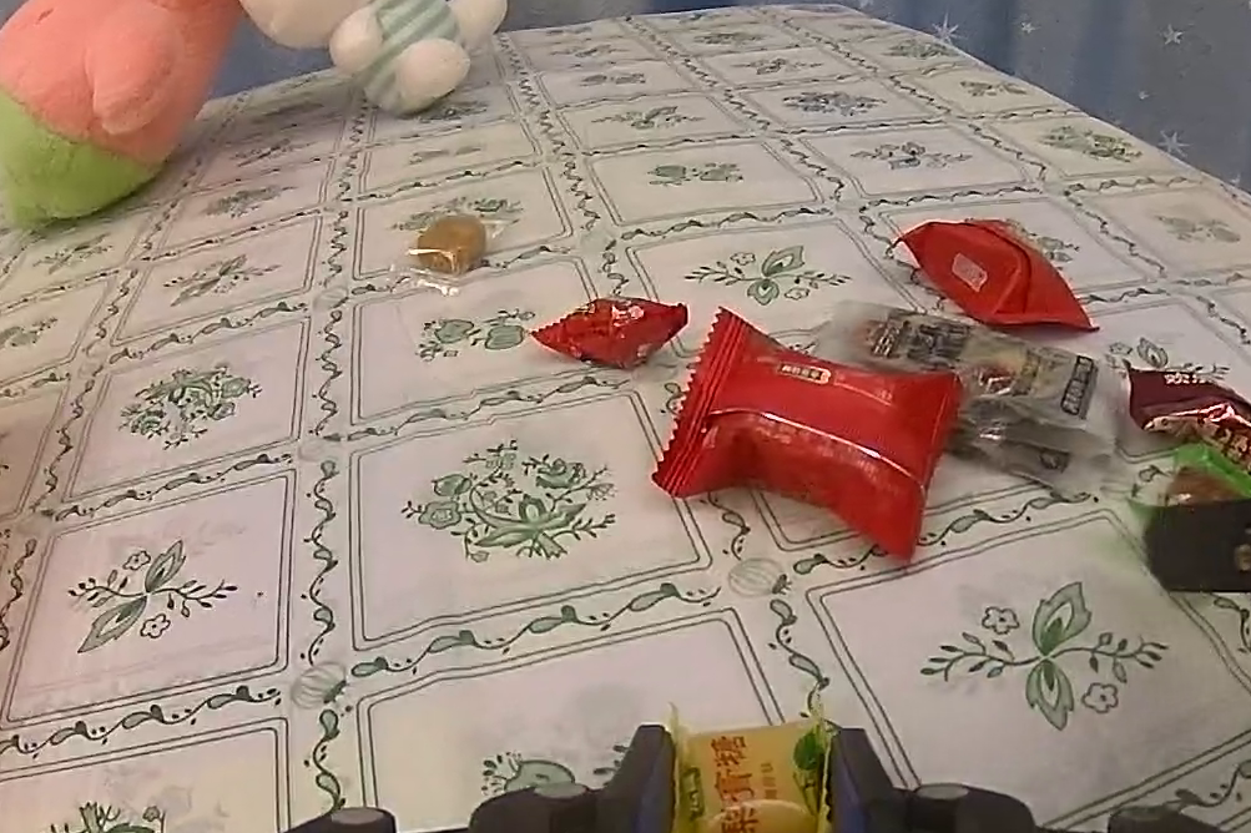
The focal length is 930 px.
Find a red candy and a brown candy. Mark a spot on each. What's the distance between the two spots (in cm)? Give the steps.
Red candy: at (770, 415), depth: about 21.3 cm
Brown candy: at (452, 241), depth: about 31.6 cm
Offset in the image plane: about 13.8 cm
Depth offset = 31.6 - 21.3 = 10.3 cm
Distance = sqrt(offset in the image plane^2 + depth offset^2) = sqrt(13.8^2 + 10.3^2) = 17.2 cm
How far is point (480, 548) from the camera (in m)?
0.22
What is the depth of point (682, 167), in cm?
38.3
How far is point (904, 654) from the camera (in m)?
0.20
